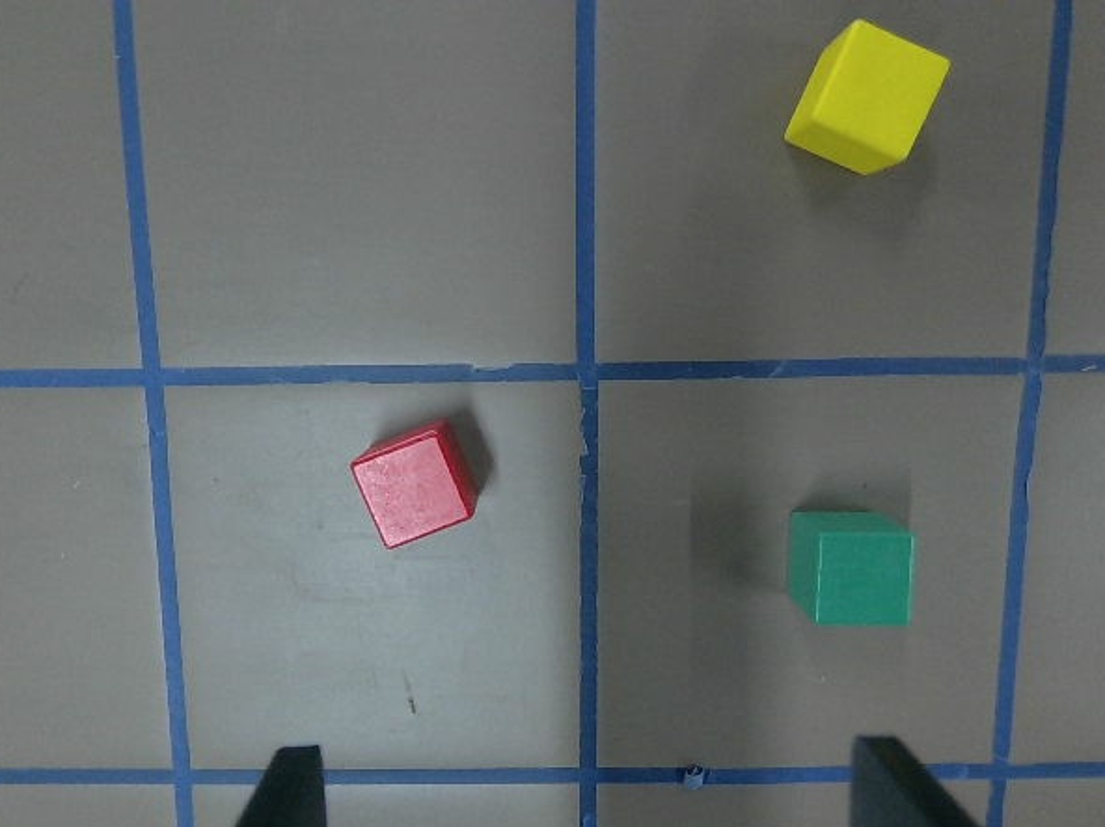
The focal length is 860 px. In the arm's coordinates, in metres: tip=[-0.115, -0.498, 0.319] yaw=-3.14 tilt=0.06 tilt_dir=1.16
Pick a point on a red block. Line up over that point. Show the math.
Red block: at (416, 479)
Spot straight below the gripper: (549, 462)
Gap right in the picture ≈ -0.068 m
Gap up in the picture ≈ -0.001 m
Picture right, in the arm's axes = (cos(yaw), sin(yaw)) = (cos(-3.14), sin(-3.14)) = (-1.000, -0.002)
Picture up, in the arm's axes = (-sin(yaw), cos(yaw)) = (0.002, -1.000)
Move = gap right * picture right + gap up * picture up = -0.068 * (-1.000, -0.002) + (-0.001) * (0.002, -1.000) = (0.068, 0.001) m
Goal = tip + move = (-0.115, -0.498) + (0.068, 0.001) = (-0.047, -0.497) m
Distance to move = sqrt(0.068^2 + 0.001^2) = 0.068 m
Lined up already (within 0.02 m)? 0.068 >= 0.02, so no
